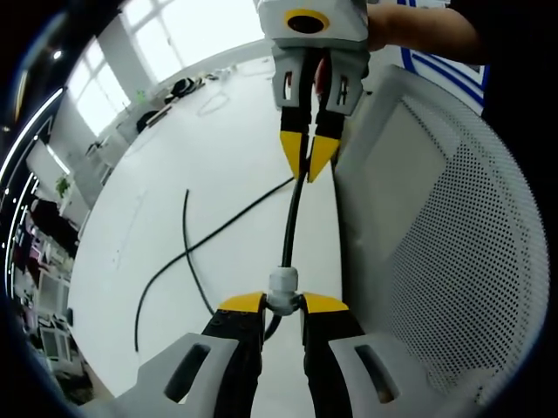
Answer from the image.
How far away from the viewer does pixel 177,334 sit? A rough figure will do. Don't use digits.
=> Two hundred thirty-nine millimetres.
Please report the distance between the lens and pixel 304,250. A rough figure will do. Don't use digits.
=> Two hundred eighty-five millimetres.
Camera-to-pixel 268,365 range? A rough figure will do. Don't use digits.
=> One hundred ninety-six millimetres.
